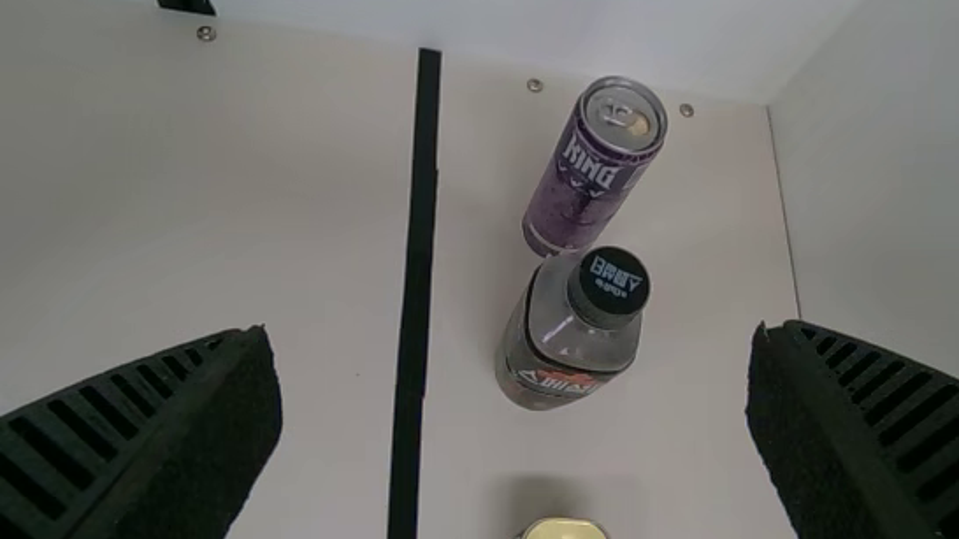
estimated width of the black cap seen at (610, 287) (centimeters) ... 3.8
closer to viewer the purple can seen at (615, 132) vs the black cap seen at (610, 287) ... black cap
the bottle seen at (571, 336) depth (from camera) (centimeters) ... 36.6
